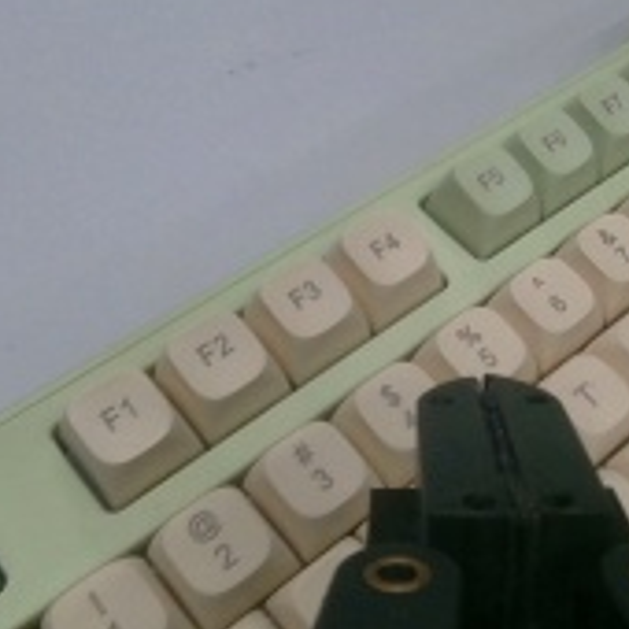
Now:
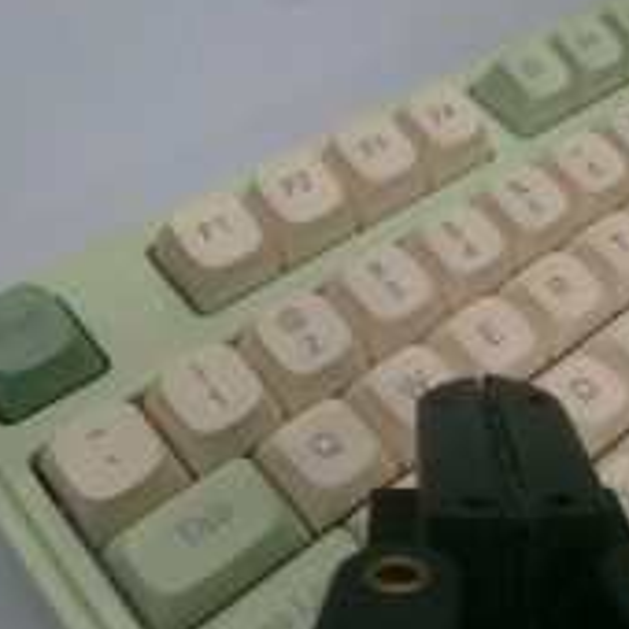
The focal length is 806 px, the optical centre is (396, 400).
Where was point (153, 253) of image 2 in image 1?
[58, 433]
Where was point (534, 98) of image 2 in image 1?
[491, 217]
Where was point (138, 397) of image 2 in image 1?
[33, 626]
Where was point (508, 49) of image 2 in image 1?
[463, 158]
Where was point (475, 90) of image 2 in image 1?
[427, 202]
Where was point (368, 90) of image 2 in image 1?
[324, 175]
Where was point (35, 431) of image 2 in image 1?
out of view
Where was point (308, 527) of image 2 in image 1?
out of view
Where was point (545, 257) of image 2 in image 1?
hidden
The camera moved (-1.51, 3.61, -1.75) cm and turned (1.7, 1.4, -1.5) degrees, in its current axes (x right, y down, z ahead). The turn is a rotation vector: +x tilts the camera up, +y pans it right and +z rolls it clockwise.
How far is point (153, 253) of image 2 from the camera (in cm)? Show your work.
Same point in image 1: (58, 433)
Lens distortion: small
Without the rotation = (58, 433) rotated by (-1.7, -1.4, 1.5) degrees = (33, 448)
Shift in y = 448 - 253 = 195 px
Pixels from centre = 448 - 400 = 48 px
Depth = (focal length * move down - pixels from centre * move ahead) / shift = (806 * 3.61 - 48 * (-1.75)) / 195 = (2909.66 - (-84)) / 195 = 2993.66 / 195 = 15.4 cm
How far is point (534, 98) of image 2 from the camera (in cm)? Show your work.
Same point in image 1: (491, 217)
Lens distortion: small
Without the rotation = (491, 217) rotated by (-1.7, -1.4, 1.5) degrees = (475, 245)
Shift in y = 245 - 98 = 147 px
Pixels from centre = 245 - 400 = -155 px
Depth = (focal length * move down - pixels from centre * move ahead) / shift = (806 * 3.61 - (-155) * (-1.75)) / 147 = (2909.66 - 271.25) / 147 = 2638.41 / 147 = 17.9 cm
